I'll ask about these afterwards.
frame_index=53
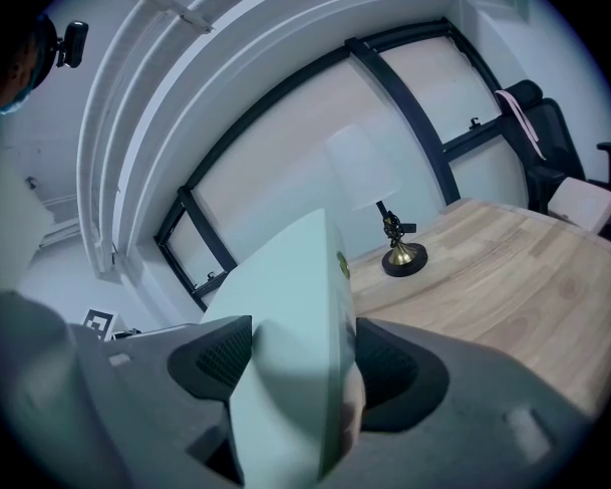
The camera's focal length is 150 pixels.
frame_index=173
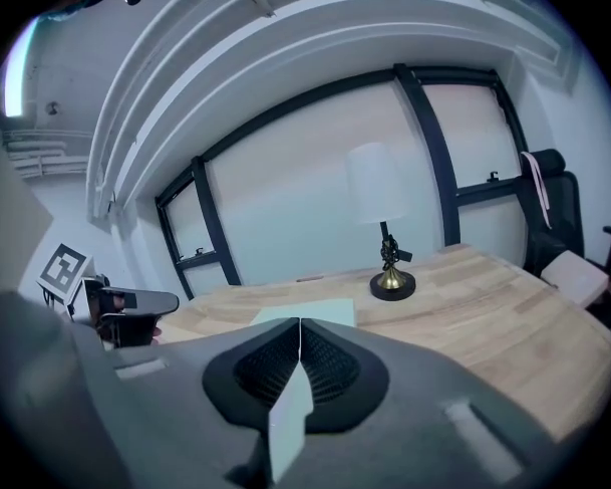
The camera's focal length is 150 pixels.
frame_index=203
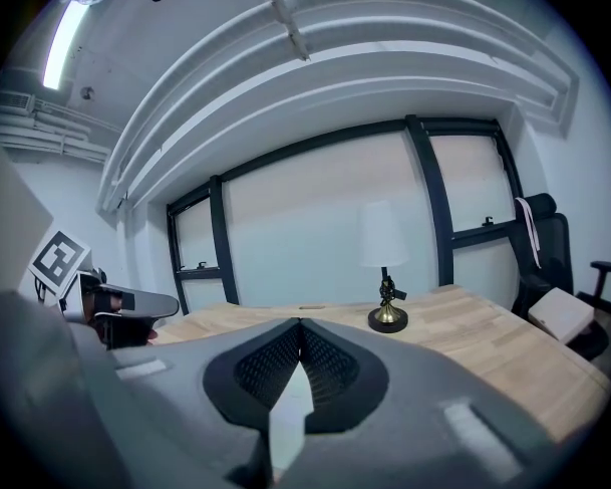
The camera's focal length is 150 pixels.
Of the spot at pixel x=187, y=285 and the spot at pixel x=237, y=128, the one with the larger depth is the spot at pixel x=187, y=285.
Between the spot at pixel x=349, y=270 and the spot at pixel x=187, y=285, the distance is 1.75 m.
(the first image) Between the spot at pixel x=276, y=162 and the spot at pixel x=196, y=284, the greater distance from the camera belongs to the spot at pixel x=196, y=284.
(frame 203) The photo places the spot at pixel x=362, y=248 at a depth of 0.39 m.
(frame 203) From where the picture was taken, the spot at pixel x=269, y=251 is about 1.11 m away.
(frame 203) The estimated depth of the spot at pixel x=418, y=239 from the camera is 0.82 m.
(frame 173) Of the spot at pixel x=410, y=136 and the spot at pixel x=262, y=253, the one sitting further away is the spot at pixel x=262, y=253.
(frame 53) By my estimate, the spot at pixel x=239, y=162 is 0.91 m from the camera.
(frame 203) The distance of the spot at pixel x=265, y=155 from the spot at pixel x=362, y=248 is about 1.05 m.
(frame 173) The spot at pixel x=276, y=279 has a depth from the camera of 1.12 m.
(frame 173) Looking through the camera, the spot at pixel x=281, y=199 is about 0.96 m away.
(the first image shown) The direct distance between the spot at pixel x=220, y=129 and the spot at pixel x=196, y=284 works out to 1.62 m.
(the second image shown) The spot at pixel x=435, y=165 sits 0.62 m from the camera.
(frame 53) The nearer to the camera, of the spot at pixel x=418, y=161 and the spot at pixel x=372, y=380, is the spot at pixel x=372, y=380.
